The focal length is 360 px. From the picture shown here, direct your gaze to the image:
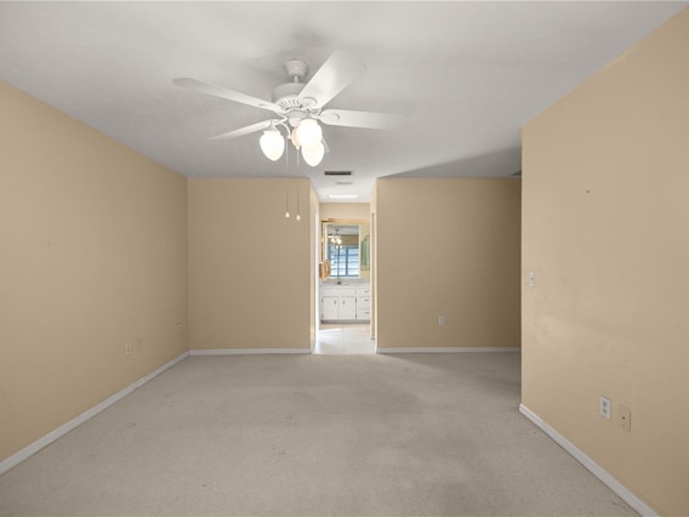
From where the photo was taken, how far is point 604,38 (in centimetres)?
178

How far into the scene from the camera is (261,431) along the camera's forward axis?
9.00ft

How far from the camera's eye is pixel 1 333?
7.37 ft

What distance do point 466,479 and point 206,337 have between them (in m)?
3.83

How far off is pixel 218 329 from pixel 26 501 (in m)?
3.00

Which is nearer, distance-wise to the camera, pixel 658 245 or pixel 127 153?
pixel 658 245

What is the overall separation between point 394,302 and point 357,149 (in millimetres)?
2268

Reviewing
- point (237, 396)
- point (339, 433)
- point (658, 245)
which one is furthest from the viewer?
point (237, 396)

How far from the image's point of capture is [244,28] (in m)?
1.71

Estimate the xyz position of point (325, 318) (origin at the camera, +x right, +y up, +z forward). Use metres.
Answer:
(-0.37, -1.21, 7.37)

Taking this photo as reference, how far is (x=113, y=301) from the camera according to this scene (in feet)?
11.0

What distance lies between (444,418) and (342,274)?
16.8 ft

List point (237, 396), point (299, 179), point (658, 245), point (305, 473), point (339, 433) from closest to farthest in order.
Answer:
1. point (658, 245)
2. point (305, 473)
3. point (339, 433)
4. point (237, 396)
5. point (299, 179)

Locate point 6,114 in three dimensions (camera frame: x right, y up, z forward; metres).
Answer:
(-2.08, 0.89, 2.29)

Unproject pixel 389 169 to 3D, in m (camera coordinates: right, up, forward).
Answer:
(0.56, 1.10, 4.48)

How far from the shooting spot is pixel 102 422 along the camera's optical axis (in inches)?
114

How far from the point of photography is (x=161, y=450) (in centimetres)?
248

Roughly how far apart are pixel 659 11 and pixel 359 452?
2.84 m

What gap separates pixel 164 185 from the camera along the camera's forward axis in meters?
4.31

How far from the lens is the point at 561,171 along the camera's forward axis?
2478mm

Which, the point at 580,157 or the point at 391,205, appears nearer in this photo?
the point at 580,157

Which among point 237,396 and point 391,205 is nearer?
point 237,396

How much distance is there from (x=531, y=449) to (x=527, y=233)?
1596 mm
